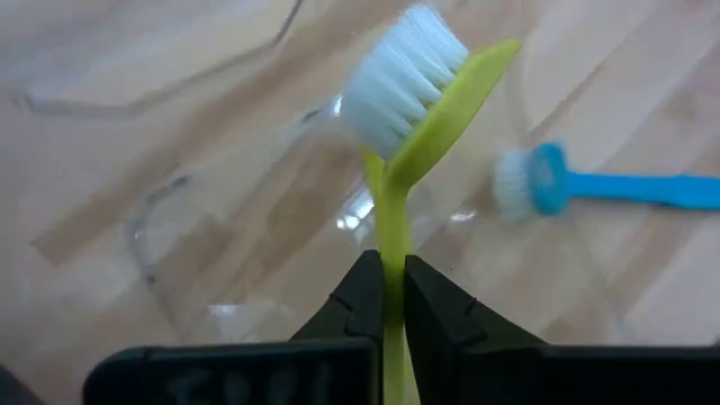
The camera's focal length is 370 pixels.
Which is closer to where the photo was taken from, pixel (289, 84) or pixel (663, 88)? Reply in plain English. pixel (289, 84)
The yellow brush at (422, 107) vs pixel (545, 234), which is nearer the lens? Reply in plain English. The yellow brush at (422, 107) is nearer the lens.
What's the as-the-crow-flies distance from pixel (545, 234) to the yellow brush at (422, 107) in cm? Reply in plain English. ~15.9 centimeters
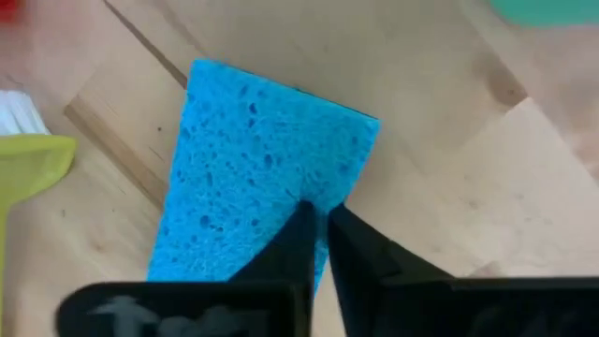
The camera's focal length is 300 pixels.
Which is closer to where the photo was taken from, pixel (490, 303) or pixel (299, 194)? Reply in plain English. pixel (490, 303)
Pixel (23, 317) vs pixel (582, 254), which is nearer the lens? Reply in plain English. Pixel (582, 254) is nearer the lens.
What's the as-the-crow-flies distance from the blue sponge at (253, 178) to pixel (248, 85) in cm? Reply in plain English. ~3.1 centimeters
